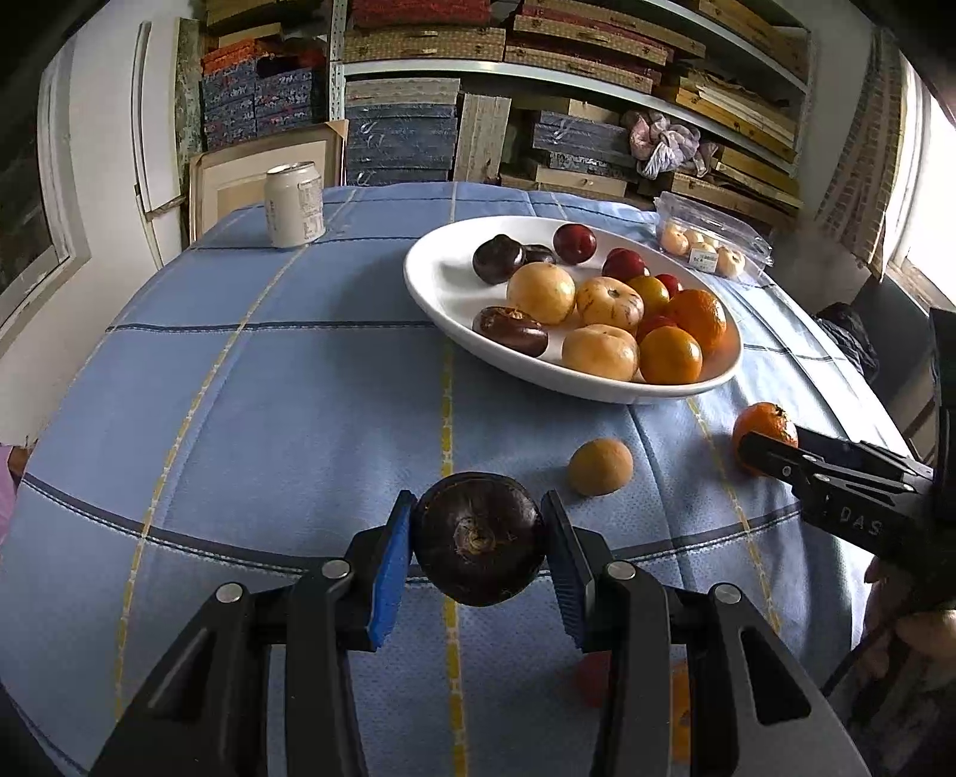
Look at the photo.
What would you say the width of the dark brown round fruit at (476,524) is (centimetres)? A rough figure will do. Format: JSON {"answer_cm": 4}
